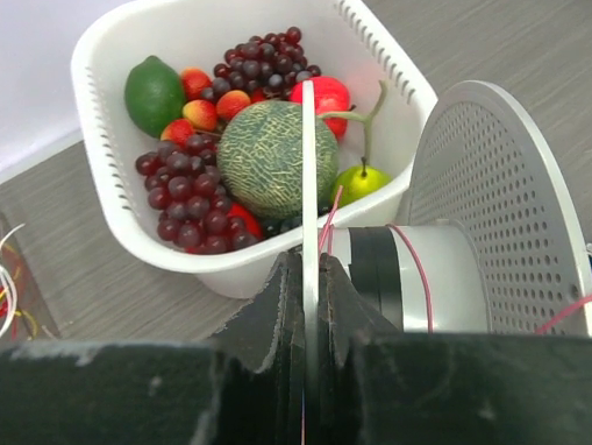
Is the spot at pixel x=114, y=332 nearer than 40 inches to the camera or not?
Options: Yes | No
Yes
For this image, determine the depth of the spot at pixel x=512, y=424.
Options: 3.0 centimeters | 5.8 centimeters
3.0 centimeters
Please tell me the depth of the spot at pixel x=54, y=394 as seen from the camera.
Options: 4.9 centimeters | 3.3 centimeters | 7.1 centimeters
3.3 centimeters
